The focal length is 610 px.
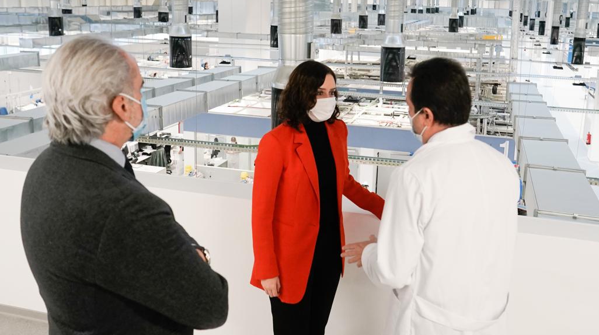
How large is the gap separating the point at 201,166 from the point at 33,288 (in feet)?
15.8

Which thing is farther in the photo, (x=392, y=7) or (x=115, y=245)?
(x=392, y=7)

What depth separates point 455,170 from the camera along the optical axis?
146 centimetres

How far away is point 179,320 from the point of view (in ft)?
3.81

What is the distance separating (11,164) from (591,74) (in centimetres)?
1319

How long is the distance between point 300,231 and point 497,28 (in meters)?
24.4

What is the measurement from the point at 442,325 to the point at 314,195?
23.2 inches

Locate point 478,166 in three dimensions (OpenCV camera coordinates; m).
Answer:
(0.44, 0.00, 1.49)

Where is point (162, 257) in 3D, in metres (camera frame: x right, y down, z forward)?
(-0.25, 0.16, 1.11)

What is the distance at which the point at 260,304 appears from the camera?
2.58 meters

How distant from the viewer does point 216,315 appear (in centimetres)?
117

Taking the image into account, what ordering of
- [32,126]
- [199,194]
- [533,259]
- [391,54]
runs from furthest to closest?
[391,54], [32,126], [199,194], [533,259]

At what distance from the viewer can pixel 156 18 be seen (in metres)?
21.3

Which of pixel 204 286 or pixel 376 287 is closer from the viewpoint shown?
pixel 204 286

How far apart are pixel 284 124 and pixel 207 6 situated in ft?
79.7

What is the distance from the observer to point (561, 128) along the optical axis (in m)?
14.5

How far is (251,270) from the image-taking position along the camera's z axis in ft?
8.37

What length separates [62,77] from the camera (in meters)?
1.11

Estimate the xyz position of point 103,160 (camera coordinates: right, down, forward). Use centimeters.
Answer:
(-36, -1, 114)

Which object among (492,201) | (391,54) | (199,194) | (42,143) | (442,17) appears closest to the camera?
(492,201)

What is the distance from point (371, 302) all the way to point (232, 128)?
5.29 metres

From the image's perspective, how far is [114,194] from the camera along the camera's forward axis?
1094 millimetres

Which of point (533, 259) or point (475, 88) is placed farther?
point (475, 88)
